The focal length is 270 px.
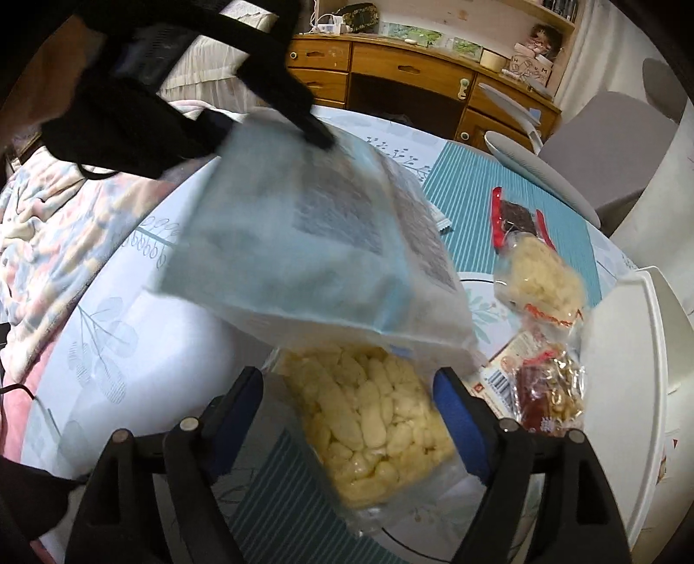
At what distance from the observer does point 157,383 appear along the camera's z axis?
0.12m

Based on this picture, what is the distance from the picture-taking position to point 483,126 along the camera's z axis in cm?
76.3

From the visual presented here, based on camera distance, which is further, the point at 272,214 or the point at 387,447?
the point at 387,447

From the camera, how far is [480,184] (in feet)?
0.79

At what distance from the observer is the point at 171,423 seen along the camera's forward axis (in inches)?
4.42

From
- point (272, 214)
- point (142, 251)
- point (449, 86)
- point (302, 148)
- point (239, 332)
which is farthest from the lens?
point (449, 86)

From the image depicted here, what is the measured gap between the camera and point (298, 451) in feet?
0.38

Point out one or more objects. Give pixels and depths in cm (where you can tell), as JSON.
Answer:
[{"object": "red candy bag", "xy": [547, 399], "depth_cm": 10.0}, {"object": "white tray", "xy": [620, 369]}, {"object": "wooden dresser", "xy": [412, 73]}]

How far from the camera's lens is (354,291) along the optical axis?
0.251 ft

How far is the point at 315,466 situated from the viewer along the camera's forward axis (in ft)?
0.37

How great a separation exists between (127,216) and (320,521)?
19.73 inches

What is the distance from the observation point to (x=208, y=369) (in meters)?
0.13

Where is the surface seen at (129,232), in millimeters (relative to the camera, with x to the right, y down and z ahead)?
(-375, -114, 327)

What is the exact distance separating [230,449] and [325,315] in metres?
0.06

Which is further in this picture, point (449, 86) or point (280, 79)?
point (449, 86)

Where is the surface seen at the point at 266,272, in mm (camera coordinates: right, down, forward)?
(-21, -7, 65)

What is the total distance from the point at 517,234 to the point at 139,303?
0.29 meters

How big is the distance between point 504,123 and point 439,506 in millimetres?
1119
